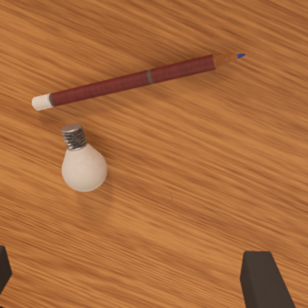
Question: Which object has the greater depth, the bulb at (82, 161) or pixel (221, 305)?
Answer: pixel (221, 305)

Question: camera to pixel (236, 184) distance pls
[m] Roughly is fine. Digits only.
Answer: 0.20

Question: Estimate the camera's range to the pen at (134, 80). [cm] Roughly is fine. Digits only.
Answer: 17

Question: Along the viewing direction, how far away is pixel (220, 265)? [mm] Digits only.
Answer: 231

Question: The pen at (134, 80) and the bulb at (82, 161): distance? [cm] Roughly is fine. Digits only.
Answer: 5

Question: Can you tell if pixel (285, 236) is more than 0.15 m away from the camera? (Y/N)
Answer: Y.

